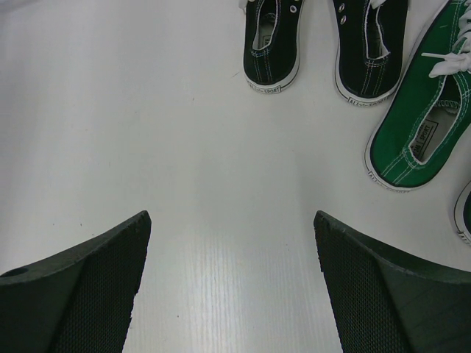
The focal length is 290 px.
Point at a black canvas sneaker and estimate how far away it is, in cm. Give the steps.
Location: (372, 25)
Endpoints: (337, 52), (402, 52)
Size in the image = 402 - 337 = 65 px
Real size ~ 6.1 cm
Distance from the camera = focal length * real size / size in the image = 290 * 6.1 / 65 = 27.2 cm
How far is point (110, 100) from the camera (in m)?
0.41
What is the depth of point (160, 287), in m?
0.32
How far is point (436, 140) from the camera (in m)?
0.25
